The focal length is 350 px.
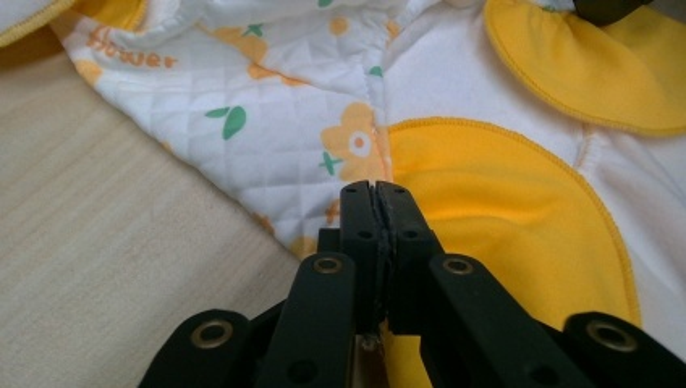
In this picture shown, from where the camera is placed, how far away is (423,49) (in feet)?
0.462

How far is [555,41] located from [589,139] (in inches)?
2.07

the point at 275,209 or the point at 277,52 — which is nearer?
the point at 275,209

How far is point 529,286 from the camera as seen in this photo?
0.293ft

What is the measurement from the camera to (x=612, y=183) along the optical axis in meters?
0.132

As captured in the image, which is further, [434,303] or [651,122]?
[651,122]

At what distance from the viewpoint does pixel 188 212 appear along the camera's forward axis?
11.0 centimetres

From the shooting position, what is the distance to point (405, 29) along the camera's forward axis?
0.471ft

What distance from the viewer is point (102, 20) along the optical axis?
0.120 meters

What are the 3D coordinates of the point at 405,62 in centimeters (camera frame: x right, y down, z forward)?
(2.4, -5.1, 13.5)

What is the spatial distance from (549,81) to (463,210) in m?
0.077

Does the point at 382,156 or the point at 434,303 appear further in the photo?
the point at 382,156

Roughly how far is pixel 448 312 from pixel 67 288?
0.103 m

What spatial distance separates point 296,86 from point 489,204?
71mm

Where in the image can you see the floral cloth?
(267, 122)

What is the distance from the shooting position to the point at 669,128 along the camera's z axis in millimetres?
143

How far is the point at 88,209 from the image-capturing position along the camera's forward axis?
0.354ft

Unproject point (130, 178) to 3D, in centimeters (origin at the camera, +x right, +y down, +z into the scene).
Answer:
(-6.9, -0.5, 11.3)
